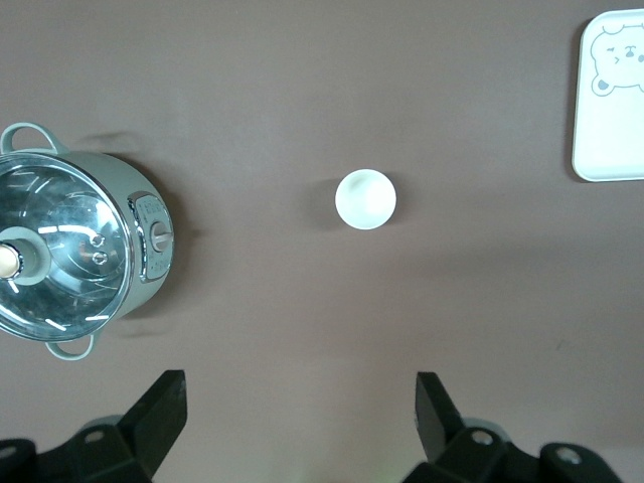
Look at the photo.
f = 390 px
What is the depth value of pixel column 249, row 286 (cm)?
Roughly 61.6 centimetres.

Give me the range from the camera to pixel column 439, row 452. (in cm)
It's 11.6 centimetres away.

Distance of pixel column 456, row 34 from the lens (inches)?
20.9 inches from the camera.

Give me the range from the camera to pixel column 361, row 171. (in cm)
Roughly 49.5 centimetres from the viewpoint.

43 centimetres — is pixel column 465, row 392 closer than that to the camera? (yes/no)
no

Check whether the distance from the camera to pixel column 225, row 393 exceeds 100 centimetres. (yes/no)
no

